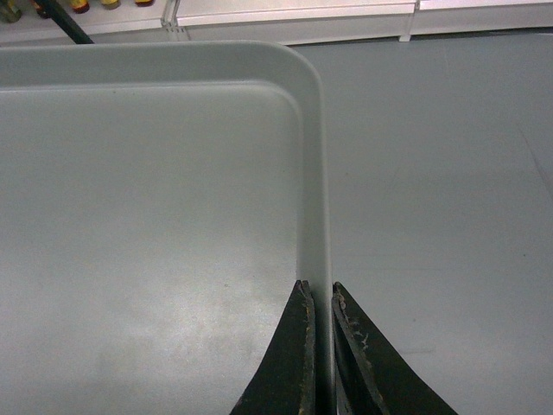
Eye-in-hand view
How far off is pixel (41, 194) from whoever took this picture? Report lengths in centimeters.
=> 12.8
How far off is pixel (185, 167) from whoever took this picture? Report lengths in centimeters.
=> 13.2
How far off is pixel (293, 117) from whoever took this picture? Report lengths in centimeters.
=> 13.8
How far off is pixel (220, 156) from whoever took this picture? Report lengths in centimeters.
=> 13.5
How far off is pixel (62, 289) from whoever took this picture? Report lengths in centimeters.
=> 11.0
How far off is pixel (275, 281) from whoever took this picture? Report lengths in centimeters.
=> 10.8
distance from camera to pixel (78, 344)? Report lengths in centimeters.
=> 10.2
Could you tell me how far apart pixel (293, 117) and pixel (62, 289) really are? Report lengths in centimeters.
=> 10.1
